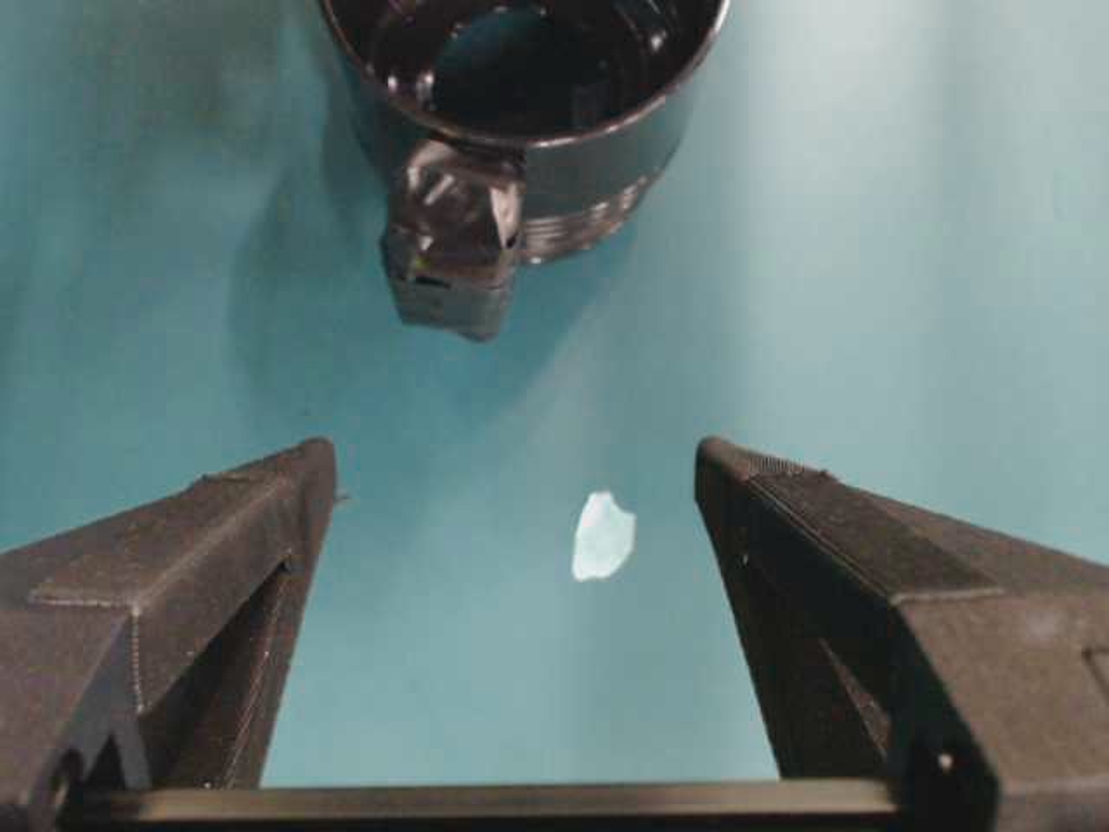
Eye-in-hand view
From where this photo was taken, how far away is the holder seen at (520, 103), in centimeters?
24.9
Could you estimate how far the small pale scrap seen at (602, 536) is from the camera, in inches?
9.2
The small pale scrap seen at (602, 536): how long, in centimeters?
1.9
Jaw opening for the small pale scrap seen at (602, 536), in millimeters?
13
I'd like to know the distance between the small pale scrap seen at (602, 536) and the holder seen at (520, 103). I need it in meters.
0.099
